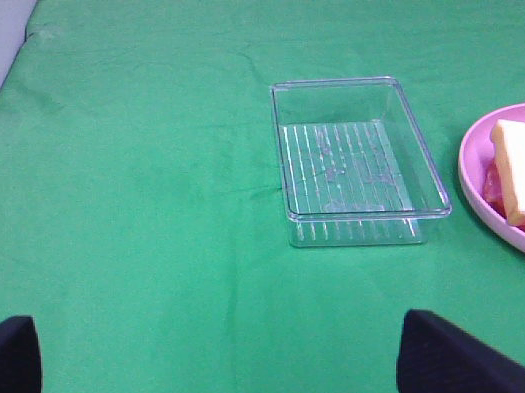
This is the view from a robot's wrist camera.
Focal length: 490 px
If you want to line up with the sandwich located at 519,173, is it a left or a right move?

right

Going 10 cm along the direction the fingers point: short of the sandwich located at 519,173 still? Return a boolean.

true

